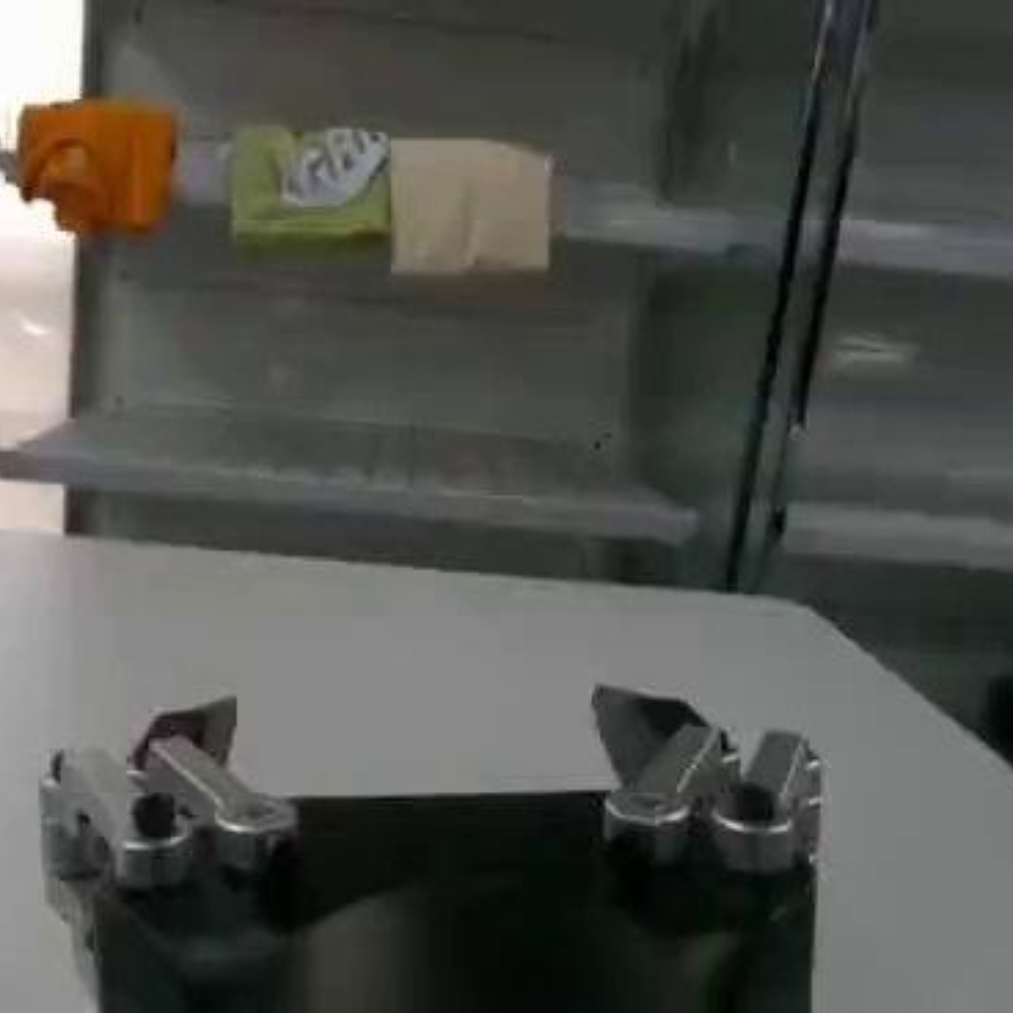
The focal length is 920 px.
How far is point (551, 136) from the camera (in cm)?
142.7
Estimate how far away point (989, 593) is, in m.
1.545
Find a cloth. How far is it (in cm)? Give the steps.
Location: (466, 185)
Opposite edges: (392, 206), (549, 206)
Apparent size = 549 - 392 = 157 px
Actual size ≈ 18.6 cm
Depth = focal length * actual size / apparent size = 920 * 18.6 / 157 = 109.0 cm
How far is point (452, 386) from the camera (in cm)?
149.6
